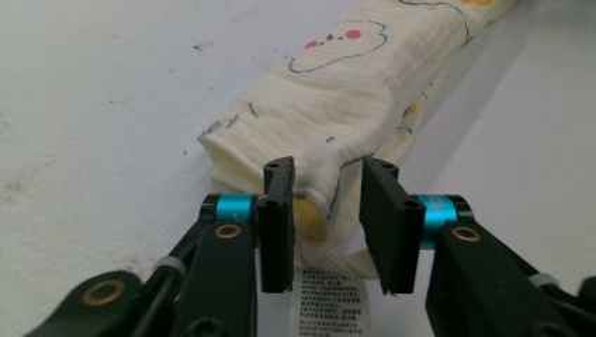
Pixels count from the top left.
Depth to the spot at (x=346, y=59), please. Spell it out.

Fifteen centimetres.

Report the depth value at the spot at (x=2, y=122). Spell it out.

Sixteen centimetres.

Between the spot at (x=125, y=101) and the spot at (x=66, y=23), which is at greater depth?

The spot at (x=66, y=23).

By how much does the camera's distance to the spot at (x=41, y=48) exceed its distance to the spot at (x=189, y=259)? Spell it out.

Thirteen centimetres.

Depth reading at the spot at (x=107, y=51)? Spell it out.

Twenty centimetres.

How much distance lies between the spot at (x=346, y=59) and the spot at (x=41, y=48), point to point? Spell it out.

Twenty centimetres.

